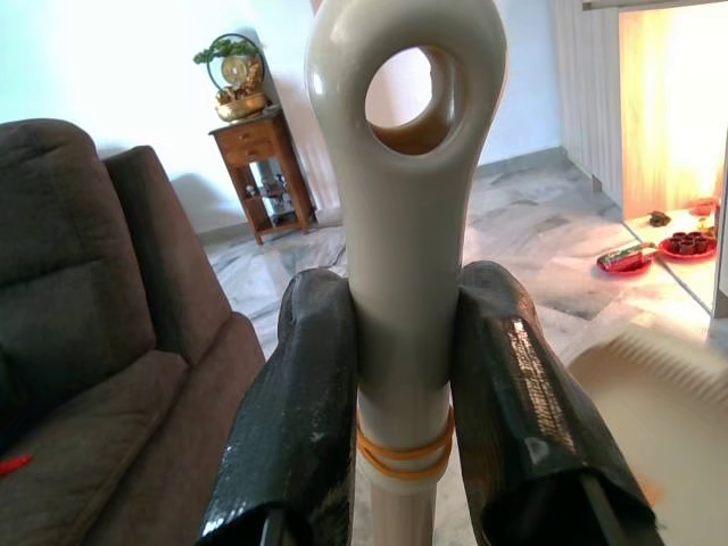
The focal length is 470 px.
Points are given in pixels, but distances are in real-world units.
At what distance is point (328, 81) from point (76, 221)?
0.783m

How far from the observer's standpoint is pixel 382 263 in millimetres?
76

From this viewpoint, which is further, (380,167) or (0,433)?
(0,433)

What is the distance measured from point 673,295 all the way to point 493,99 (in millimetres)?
1470

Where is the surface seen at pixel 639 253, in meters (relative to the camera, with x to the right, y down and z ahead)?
(0.841, -0.054, 1.421)

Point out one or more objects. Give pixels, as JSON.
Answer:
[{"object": "cream pan", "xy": [661, 387]}]

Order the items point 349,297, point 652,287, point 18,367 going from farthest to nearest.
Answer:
point 652,287, point 18,367, point 349,297

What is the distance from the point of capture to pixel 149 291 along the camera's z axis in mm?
760

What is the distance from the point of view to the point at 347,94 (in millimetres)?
63

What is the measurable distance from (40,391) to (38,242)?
0.228 meters

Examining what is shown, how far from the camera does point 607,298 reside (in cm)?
134.1

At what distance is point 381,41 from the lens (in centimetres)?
6.0

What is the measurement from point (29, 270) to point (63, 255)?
58 mm

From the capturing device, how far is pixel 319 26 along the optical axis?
0.206 feet

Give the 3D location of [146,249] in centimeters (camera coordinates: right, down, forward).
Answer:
(-36.6, -3.4, 76.2)

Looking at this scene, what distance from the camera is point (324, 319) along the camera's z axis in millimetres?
77

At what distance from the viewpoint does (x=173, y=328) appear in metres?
0.776

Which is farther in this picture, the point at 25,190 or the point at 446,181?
the point at 25,190
